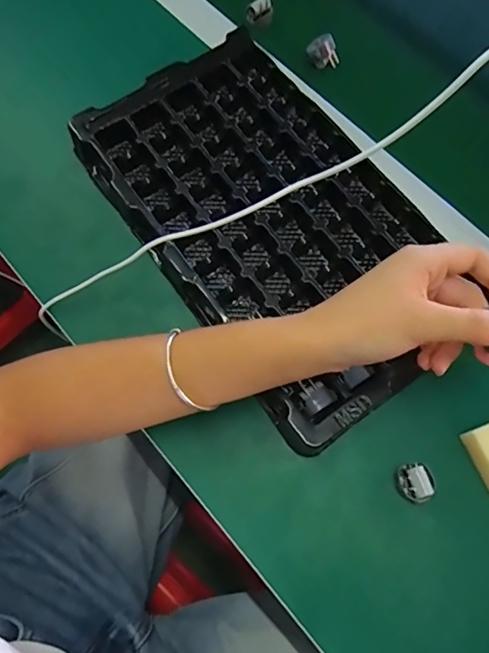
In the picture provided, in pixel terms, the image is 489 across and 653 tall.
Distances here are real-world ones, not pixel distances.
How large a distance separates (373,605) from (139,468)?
0.297 metres

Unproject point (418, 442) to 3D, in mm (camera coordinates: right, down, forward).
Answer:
(135, 90, 372)

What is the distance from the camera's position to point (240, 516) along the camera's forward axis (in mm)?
364

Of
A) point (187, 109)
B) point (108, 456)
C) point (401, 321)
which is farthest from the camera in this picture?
point (108, 456)

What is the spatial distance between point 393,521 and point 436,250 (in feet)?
0.655

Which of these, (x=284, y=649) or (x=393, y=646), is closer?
(x=393, y=646)

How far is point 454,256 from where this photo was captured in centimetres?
30.5

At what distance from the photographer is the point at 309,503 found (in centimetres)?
36.3

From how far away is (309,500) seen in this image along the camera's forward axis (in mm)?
364

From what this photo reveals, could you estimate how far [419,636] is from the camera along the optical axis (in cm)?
32.1

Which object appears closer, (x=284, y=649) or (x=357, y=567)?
(x=357, y=567)

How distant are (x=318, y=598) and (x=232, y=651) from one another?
0.200 m

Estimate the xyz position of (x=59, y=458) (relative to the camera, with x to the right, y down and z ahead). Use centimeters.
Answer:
(-19.6, 14.0, 51.2)

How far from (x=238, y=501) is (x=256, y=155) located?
301 millimetres

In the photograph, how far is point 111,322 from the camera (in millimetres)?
430

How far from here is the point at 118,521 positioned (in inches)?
20.24

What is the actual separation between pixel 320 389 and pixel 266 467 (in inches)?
2.90

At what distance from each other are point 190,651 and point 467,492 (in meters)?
0.315

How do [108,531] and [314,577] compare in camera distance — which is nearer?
[314,577]

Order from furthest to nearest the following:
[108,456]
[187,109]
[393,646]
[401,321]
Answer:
1. [108,456]
2. [187,109]
3. [393,646]
4. [401,321]

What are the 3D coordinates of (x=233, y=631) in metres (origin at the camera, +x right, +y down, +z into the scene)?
(-0.012, 0.312, 0.493)

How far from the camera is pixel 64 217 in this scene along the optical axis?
0.440 meters

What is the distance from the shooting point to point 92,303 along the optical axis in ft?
1.377
